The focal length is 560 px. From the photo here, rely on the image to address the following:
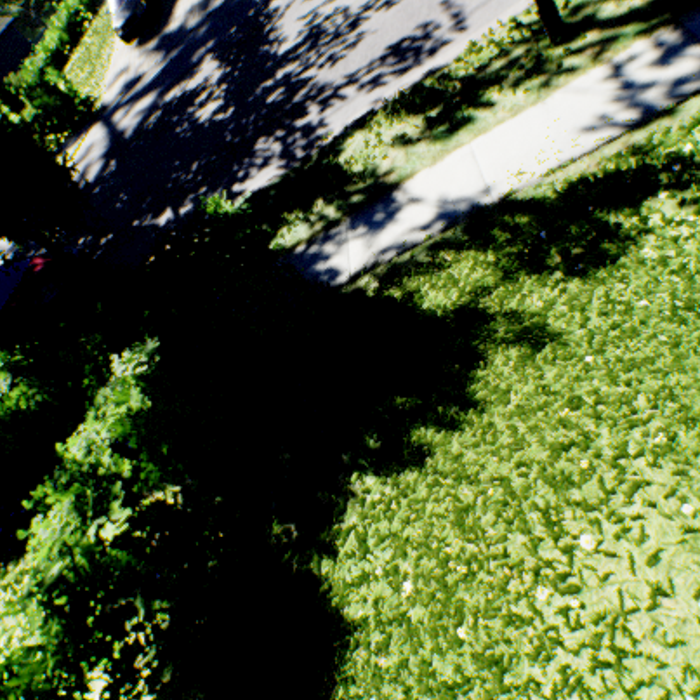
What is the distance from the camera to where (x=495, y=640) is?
132 inches

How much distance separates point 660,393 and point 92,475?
4.07m

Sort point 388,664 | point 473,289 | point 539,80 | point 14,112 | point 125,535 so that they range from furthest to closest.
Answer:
point 14,112
point 539,80
point 473,289
point 125,535
point 388,664

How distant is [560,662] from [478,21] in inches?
316

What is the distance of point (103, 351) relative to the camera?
19.3 ft

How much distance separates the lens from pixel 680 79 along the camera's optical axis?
5.15 m

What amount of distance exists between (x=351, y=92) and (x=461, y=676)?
847 cm

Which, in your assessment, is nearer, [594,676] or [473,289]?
[594,676]

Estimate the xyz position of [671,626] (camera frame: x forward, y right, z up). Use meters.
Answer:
(2.98, 1.64, -1.41)

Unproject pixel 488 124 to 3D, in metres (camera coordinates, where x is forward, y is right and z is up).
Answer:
(6.42, 1.60, 2.64)

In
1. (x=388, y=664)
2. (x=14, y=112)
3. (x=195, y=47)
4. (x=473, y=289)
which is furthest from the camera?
(x=195, y=47)

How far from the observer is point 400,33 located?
9137mm

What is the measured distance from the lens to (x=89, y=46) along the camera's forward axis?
27.9 m

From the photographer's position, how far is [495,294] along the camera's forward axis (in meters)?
5.02

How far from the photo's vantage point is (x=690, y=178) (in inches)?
181

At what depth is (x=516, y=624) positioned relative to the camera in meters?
3.32

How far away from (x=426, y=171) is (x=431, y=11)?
404 cm

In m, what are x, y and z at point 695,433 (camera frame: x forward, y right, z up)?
(3.44, 2.07, -0.49)

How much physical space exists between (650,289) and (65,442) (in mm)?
6767

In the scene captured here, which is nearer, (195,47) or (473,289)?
(473,289)

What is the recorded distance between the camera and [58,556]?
13.4ft

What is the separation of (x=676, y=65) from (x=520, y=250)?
2310 millimetres

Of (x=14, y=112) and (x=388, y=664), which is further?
(x=14, y=112)
